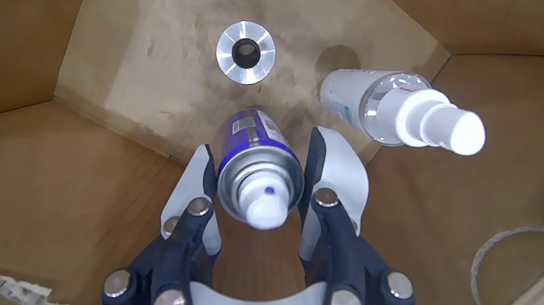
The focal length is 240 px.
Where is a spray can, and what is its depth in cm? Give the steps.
Pixel: (259, 174)
Endpoints: (220, 163), (303, 175)
Span in the image = √((303 - 220)² + (175 - 163)²) = 84 px
True span ≈ 3.7 cm
Distance from the camera = focal length × true span / span in the image = 240 × 3.7 / 84 = 10.6 cm
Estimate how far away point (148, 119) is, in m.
0.223
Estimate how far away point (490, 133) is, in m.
0.152
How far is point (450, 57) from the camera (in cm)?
21.6
